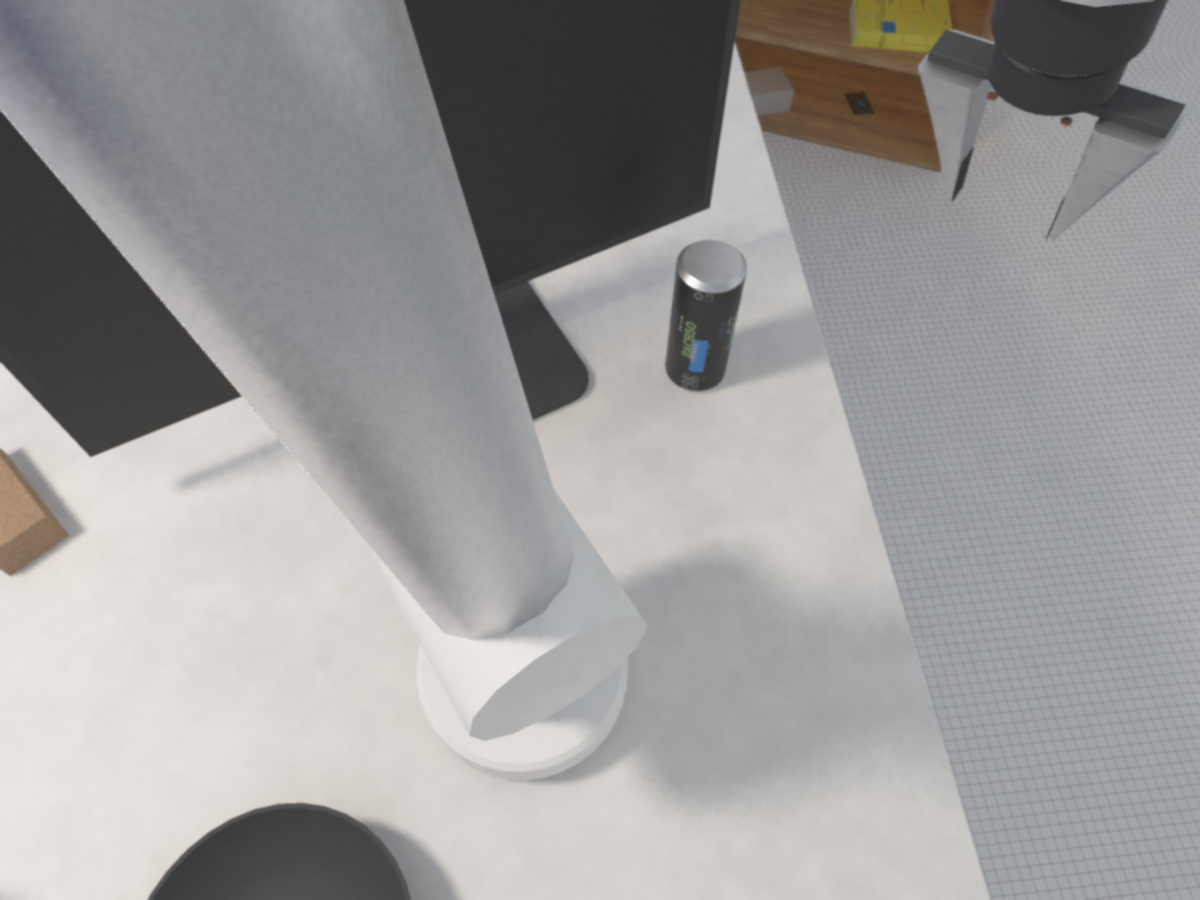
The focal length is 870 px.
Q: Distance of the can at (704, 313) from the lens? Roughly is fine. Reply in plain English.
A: The camera is 662mm from the can at (704, 313).
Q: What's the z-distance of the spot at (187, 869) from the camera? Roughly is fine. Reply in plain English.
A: About 525mm from the camera.
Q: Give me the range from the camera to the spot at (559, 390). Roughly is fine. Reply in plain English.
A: I'd say 741mm.
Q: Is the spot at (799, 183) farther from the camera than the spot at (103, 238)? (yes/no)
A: Yes.
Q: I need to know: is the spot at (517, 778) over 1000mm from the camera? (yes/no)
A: No.
